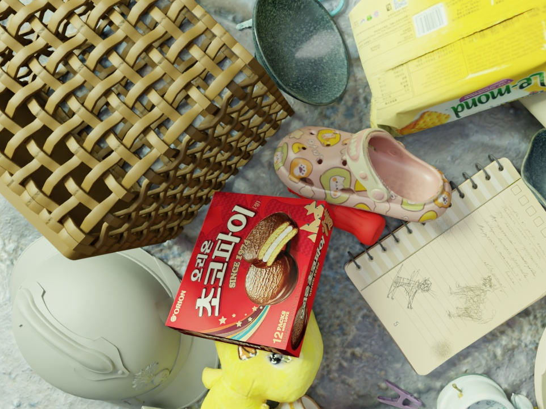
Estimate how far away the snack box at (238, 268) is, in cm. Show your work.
Edges: (269, 195), (232, 344)
True size across the view ≈ 15.7 cm
Size in the image = √((269 - 232)² + (344 - 195)²) = 154 px
Focal length ≈ 520 px
Depth = focal length · true size / size in the image = 520 · 15.7 / 154 = 53.0 cm
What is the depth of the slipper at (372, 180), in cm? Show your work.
Edges: (275, 149), (451, 189)
True size across the view ≈ 19.1 cm
Size in the image = √((451 - 275)² + (189 - 149)²) = 180 px
Depth = focal length · true size / size in the image = 520 · 19.1 / 180 = 55.2 cm
